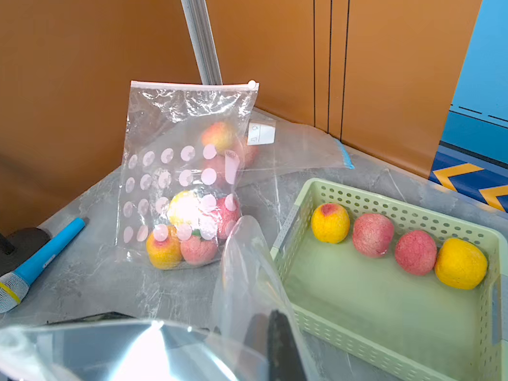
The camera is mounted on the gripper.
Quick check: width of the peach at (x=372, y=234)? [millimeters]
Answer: 59 mm
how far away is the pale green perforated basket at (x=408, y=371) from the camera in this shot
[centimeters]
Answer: 38.3 cm
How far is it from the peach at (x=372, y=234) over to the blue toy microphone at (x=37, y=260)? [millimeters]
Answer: 569 mm
